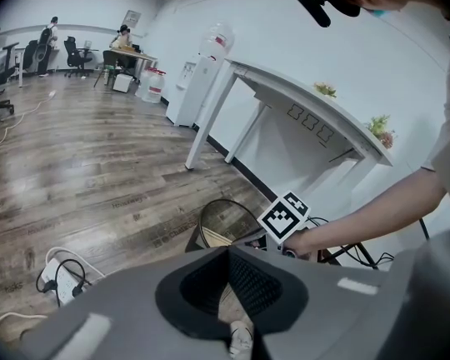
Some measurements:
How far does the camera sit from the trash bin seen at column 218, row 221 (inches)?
The trash bin seen at column 218, row 221 sits about 27.5 inches away.
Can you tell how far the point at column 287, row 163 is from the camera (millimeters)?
It's roughly 1012 millimeters from the lens.
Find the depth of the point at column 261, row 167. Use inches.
Estimated at 46.1 inches.
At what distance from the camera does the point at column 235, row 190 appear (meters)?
Close to 1.018 meters.
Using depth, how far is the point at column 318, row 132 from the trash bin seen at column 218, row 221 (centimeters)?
My estimate is 74.1 centimeters.
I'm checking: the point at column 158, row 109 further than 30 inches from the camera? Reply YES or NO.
YES
